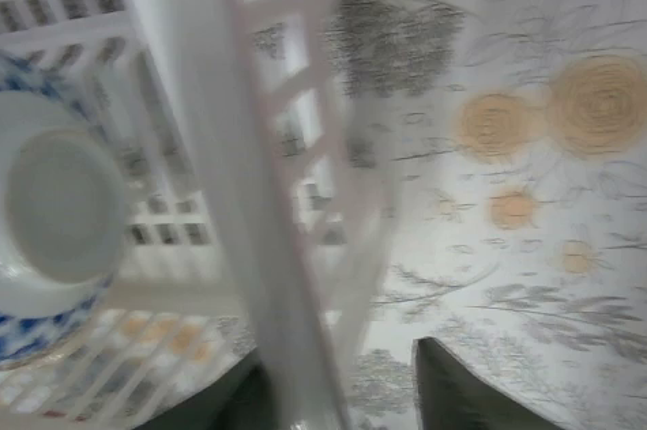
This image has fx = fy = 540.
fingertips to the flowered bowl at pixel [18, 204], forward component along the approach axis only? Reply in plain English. I'd say 1.1 in.
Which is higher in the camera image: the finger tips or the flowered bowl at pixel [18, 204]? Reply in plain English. In the camera image, the flowered bowl at pixel [18, 204] appears higher than the finger tips.
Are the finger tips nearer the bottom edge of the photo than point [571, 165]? Yes.
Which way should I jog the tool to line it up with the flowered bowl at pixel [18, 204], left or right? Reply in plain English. Left, I think.
